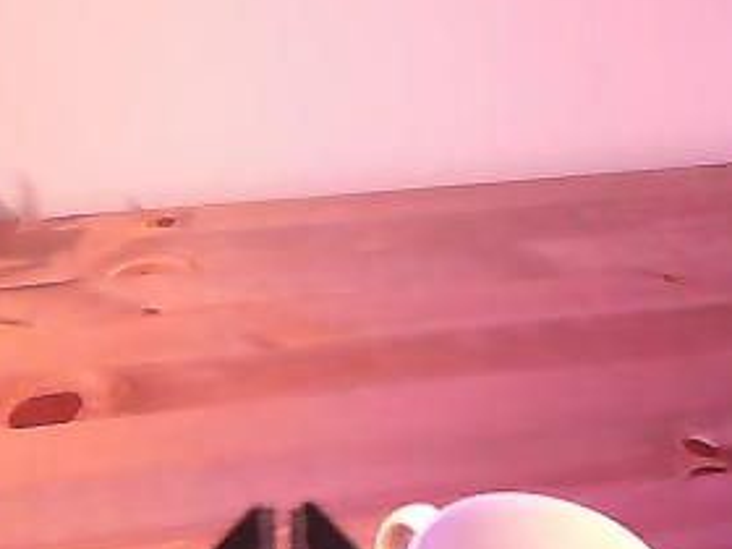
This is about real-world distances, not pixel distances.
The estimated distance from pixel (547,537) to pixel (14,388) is 321 millimeters.
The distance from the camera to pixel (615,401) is 634 millimeters.
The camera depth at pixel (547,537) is 409 millimeters.
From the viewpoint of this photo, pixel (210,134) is 751 millimeters away.
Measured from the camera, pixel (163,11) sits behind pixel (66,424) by 117 millimeters.
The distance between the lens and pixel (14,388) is 612 millimeters.
